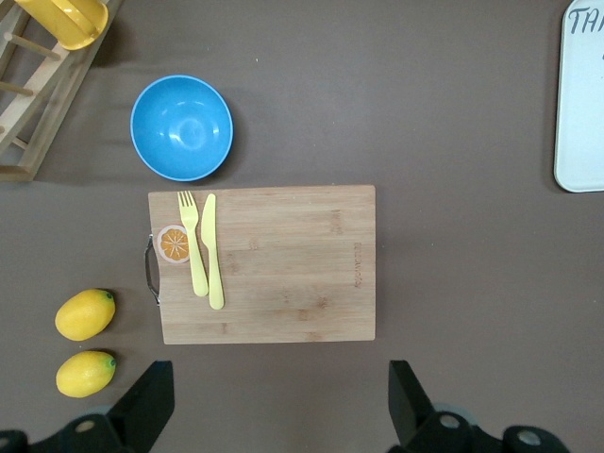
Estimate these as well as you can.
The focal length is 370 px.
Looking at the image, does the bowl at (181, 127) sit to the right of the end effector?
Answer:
nope
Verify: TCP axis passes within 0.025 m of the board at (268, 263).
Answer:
nope
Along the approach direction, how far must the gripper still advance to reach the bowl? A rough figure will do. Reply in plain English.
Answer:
I'd say 0.36 m.
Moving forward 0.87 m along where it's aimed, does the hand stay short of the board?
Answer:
nope
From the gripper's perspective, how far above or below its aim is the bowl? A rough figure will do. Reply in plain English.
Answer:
Around 0.17 m up, I think.
